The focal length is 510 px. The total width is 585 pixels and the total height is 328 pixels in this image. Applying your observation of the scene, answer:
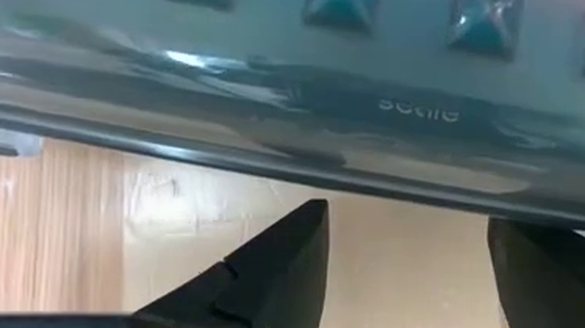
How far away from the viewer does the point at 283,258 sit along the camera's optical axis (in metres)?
0.078

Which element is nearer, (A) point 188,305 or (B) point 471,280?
(A) point 188,305

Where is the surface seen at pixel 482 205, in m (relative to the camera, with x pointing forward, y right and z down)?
(0.080, 0.031, 0.007)

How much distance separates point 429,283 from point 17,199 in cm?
9.9

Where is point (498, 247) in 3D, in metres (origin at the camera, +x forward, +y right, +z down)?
(0.096, 0.040, 0.017)

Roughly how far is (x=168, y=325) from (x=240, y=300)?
0.079 feet

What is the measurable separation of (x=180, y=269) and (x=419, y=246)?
0.185 feet

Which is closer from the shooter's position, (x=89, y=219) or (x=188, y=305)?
(x=188, y=305)

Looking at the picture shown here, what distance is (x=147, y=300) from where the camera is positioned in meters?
0.124

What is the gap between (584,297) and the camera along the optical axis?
0.064m

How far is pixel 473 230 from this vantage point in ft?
0.392

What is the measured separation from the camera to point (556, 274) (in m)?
0.071

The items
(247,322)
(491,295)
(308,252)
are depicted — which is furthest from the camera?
(491,295)

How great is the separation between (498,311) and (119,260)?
90mm

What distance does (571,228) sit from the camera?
0.263ft

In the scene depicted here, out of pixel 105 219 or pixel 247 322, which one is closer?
pixel 247 322

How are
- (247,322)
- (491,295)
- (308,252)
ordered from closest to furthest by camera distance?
1. (247,322)
2. (308,252)
3. (491,295)

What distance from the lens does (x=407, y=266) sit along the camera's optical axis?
0.395ft

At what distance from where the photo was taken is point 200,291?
0.070 meters

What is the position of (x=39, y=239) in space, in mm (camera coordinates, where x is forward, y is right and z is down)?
(128, -58, 17)

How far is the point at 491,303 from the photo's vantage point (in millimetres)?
118

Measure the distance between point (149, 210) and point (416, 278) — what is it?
6.5cm
